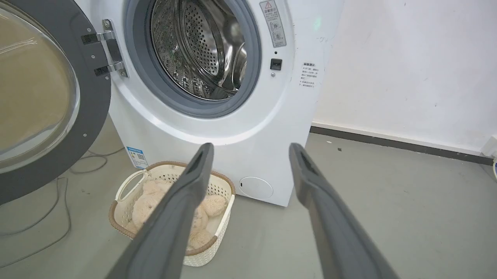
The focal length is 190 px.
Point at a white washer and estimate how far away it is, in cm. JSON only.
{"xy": [173, 94], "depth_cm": 54.5}
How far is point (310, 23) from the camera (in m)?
0.32
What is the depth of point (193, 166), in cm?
9.6
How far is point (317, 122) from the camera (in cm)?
97.0
